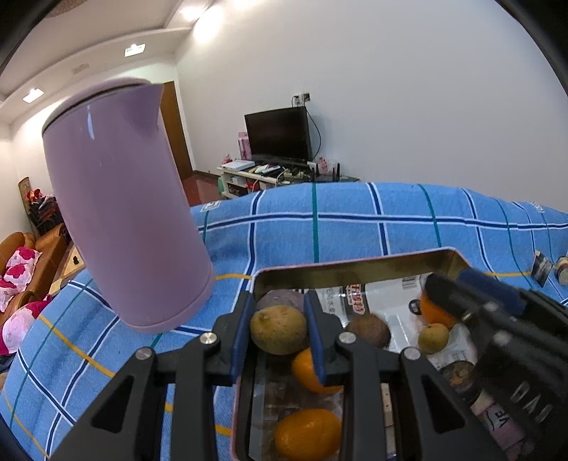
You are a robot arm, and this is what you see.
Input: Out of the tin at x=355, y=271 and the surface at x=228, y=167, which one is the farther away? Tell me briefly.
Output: Farther: the surface at x=228, y=167
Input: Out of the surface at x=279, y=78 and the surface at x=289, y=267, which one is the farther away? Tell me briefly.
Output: Farther: the surface at x=279, y=78
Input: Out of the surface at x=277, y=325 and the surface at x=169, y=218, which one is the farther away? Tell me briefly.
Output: Farther: the surface at x=169, y=218
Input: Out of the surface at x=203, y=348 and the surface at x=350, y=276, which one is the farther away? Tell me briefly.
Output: Farther: the surface at x=350, y=276
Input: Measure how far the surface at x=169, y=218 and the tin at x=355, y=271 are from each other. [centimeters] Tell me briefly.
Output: Somewhere around 17 cm.
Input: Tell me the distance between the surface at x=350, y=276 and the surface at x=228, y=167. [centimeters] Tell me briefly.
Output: Roughly 209 cm.
